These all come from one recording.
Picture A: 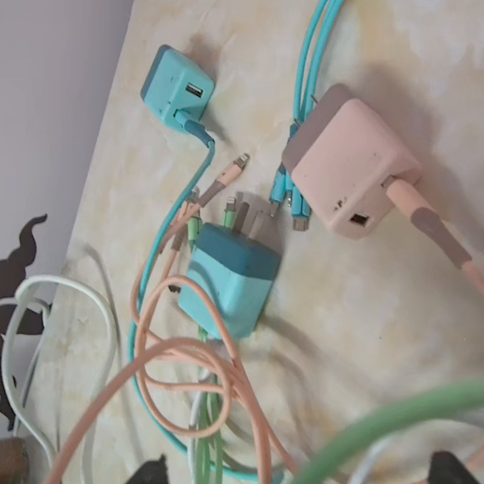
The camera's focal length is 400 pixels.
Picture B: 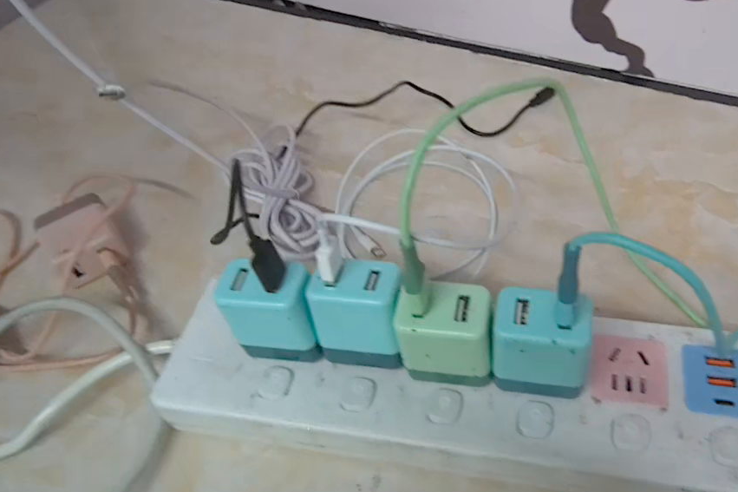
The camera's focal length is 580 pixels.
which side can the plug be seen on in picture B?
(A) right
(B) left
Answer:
A
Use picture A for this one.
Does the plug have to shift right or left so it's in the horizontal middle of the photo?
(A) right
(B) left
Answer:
B
